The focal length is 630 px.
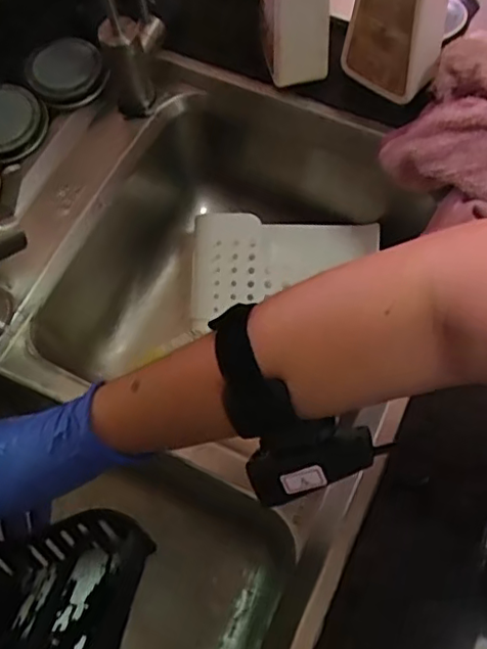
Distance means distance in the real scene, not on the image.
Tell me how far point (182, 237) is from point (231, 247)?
12.3 cm

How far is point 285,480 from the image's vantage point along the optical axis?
1.163 ft

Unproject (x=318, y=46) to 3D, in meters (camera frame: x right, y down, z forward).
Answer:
(0.072, -0.268, 0.588)

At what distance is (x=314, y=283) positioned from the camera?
0.308m

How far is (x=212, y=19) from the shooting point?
68.9 centimetres

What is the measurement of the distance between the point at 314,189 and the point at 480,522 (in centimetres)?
39.4

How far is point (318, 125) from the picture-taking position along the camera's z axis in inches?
24.52

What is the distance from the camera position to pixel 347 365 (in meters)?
0.299

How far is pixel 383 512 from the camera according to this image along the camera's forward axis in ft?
1.505

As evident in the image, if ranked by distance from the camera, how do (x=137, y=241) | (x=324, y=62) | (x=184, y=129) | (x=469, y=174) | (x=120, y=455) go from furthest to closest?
1. (x=137, y=241)
2. (x=184, y=129)
3. (x=324, y=62)
4. (x=469, y=174)
5. (x=120, y=455)

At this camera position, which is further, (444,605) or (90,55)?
(90,55)

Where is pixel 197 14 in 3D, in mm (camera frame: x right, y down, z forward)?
(-52, -352, 694)

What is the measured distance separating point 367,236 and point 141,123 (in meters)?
0.270

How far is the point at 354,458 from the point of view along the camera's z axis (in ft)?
1.144

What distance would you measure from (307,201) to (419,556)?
0.414m

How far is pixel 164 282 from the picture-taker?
0.748 metres

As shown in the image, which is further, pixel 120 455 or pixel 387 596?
pixel 387 596

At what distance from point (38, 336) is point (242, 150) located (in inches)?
11.82

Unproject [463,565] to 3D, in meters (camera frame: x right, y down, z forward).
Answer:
(0.156, 0.169, 0.452)

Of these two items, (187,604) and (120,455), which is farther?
(187,604)

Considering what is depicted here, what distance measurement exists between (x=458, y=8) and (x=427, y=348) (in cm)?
165.8

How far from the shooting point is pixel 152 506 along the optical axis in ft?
2.121

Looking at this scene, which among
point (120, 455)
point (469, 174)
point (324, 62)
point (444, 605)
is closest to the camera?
point (120, 455)
